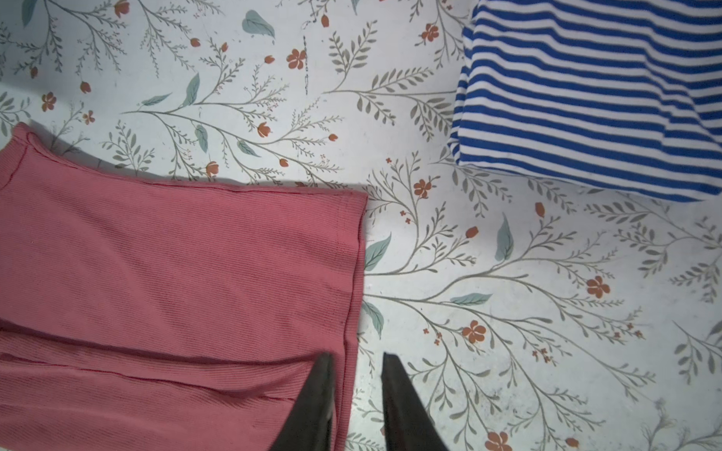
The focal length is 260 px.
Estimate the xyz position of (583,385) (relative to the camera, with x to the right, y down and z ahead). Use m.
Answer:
(0.157, 0.106, 0.186)

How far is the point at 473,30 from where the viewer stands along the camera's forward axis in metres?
0.18

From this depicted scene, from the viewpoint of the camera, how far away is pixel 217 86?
218mm

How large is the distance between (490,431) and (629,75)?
0.800 ft

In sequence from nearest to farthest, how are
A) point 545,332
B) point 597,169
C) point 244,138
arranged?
1. point 597,169
2. point 545,332
3. point 244,138

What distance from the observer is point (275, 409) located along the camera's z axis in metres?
0.21

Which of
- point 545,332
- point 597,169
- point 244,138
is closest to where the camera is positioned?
point 597,169

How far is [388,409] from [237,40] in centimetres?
26.7

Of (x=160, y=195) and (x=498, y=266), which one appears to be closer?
(x=498, y=266)

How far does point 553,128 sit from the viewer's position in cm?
16.6

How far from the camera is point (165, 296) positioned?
0.717 ft

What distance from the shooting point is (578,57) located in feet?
0.55

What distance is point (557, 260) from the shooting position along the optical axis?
0.19 m

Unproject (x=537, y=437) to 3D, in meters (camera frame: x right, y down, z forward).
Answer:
(0.126, 0.142, 0.189)

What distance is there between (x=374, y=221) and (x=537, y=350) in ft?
0.48

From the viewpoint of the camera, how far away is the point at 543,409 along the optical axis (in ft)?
0.62

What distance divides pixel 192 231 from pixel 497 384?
0.26 meters

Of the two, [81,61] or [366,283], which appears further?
[81,61]

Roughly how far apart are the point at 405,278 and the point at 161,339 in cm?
21.0

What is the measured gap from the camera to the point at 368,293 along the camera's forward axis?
203 millimetres

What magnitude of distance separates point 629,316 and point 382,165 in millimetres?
201

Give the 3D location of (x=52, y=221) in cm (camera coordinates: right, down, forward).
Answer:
(-27.9, -0.4, 23.1)

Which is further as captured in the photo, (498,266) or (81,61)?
(81,61)
